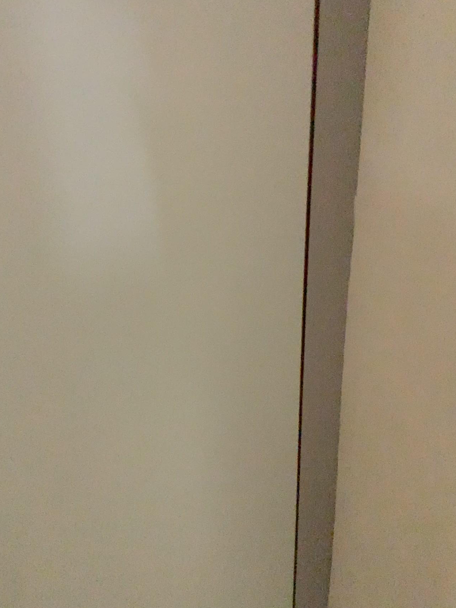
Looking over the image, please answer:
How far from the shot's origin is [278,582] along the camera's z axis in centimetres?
78

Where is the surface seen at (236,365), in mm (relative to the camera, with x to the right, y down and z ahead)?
(9, 66, 607)

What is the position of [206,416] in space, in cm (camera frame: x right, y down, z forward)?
(-2, 12, 63)

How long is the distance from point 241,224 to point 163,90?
0.14 metres

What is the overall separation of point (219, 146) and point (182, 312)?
0.16 meters

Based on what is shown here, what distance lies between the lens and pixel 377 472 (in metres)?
0.57

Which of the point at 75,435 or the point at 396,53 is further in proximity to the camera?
the point at 75,435

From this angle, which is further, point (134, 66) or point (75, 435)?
point (75, 435)

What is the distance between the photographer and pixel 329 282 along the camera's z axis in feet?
1.92

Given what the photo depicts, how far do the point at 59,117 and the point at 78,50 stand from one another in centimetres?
5

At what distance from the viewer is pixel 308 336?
0.61 m

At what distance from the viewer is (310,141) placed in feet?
1.69

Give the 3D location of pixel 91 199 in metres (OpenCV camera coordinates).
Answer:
(-0.12, -0.09, 0.50)

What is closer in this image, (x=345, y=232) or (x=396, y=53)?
(x=396, y=53)

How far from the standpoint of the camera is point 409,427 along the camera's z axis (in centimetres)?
49

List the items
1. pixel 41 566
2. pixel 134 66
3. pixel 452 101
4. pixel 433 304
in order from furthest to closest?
pixel 41 566 > pixel 134 66 > pixel 433 304 > pixel 452 101

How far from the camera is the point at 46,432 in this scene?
1.92ft

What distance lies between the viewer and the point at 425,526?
1.54 feet

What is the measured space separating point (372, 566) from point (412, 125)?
0.44m

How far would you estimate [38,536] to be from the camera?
0.64 metres

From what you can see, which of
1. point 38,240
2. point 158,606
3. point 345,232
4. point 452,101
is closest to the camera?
point 452,101

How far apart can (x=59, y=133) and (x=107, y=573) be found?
1.69ft

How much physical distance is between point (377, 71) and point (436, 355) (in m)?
0.24
